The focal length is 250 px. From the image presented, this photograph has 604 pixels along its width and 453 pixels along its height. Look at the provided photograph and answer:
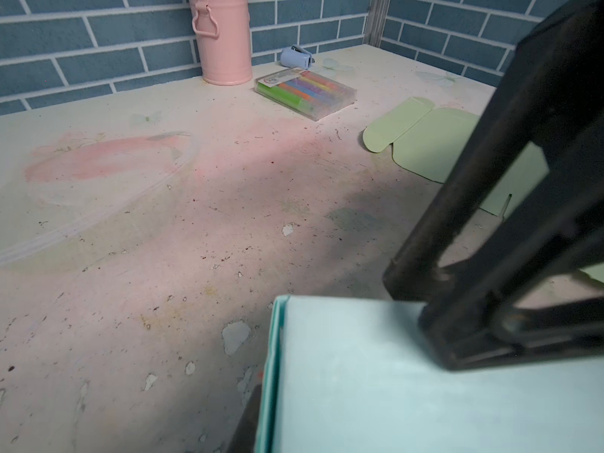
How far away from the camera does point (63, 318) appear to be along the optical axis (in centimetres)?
16.4

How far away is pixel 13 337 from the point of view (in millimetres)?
152

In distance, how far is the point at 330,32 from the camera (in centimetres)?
67.8

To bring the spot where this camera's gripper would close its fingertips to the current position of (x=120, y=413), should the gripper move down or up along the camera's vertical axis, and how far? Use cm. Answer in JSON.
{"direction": "down", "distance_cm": 4.0}

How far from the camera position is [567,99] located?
7.3 cm

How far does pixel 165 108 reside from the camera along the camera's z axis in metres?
0.393

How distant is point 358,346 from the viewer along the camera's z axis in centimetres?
6.4

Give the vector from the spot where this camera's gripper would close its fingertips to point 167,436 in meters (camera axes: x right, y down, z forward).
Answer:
(-0.066, 0.048, 0.036)

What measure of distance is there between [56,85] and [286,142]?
39.2 centimetres

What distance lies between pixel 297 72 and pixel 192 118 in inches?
8.14

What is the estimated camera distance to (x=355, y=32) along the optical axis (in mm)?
729

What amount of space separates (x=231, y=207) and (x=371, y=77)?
1.435 feet

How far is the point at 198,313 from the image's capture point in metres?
0.174

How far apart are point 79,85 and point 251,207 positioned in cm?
41.3

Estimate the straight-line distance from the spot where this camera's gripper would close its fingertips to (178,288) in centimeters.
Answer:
13.2

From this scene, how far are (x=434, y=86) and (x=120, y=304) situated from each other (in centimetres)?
59.7

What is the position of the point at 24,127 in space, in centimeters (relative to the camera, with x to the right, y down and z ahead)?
(-37.9, -12.7, 33.4)

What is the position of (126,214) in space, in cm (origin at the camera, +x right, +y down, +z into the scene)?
(-17.0, -1.0, 23.6)

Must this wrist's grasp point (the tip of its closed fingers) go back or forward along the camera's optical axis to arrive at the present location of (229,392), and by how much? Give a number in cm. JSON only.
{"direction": "forward", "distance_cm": 5.3}

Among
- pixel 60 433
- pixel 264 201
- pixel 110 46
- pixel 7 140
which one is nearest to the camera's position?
pixel 60 433

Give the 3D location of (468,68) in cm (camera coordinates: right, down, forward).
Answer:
(36.8, -32.6, 62.4)

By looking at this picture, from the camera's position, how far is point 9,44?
352mm

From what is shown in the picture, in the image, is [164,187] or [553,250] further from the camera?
[164,187]

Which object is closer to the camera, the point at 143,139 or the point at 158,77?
the point at 143,139

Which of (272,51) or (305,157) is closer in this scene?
(305,157)

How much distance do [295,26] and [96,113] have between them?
0.457 m

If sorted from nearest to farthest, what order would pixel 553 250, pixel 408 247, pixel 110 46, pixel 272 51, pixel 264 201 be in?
1. pixel 553 250
2. pixel 408 247
3. pixel 264 201
4. pixel 110 46
5. pixel 272 51
